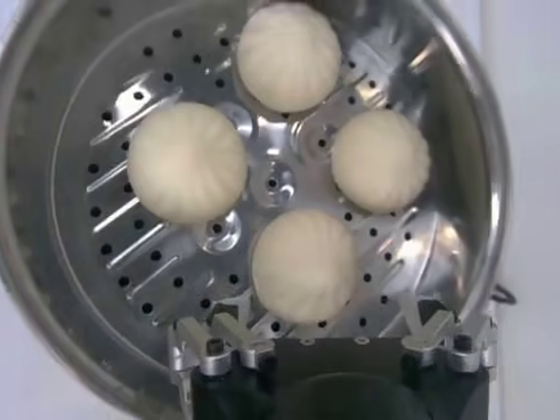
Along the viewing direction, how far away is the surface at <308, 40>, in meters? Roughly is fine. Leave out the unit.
0.25
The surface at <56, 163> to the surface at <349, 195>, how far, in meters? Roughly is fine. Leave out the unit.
0.19
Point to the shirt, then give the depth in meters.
not found
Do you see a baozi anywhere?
yes
